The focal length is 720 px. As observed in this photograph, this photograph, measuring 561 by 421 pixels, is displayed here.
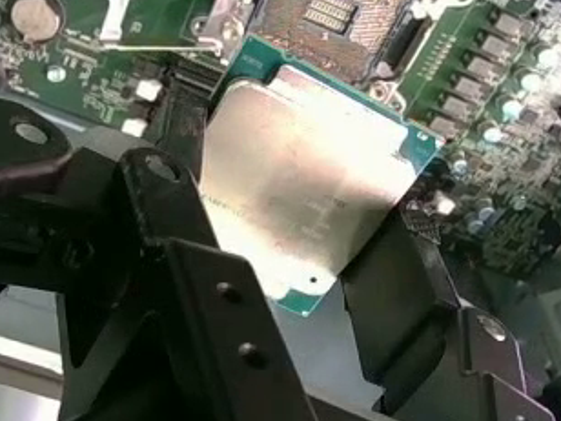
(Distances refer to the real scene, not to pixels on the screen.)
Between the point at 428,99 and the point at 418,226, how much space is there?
0.638ft

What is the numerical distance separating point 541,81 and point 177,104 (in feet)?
0.762

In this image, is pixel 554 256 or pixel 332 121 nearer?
pixel 332 121

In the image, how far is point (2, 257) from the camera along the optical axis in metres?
0.101

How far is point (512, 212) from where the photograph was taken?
0.366 m

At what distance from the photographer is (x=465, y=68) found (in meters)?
0.316

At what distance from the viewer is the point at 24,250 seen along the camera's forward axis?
102 millimetres

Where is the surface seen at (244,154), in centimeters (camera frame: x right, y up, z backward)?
(-0.7, 1.1, -13.8)

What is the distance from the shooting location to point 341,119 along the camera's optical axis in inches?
5.38

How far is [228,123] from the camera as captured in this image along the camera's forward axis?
0.444 feet

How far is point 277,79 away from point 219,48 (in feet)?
0.586

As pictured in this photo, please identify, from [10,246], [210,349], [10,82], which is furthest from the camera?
[10,82]

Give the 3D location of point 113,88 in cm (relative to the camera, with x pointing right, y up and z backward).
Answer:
(-7.6, 5.5, -32.4)

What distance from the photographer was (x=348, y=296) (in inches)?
6.01

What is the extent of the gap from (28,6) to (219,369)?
26.2 centimetres

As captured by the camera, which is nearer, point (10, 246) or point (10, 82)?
point (10, 246)

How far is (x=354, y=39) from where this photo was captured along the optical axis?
31.0cm

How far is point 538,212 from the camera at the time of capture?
367 millimetres

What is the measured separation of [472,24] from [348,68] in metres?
0.055

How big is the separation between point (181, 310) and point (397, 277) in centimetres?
6.6

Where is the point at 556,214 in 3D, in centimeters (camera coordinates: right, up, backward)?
(13.6, -0.2, -36.3)

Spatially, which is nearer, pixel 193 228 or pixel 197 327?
pixel 197 327

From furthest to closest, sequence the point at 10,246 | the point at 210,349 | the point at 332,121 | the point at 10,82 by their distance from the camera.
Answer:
the point at 10,82, the point at 332,121, the point at 10,246, the point at 210,349
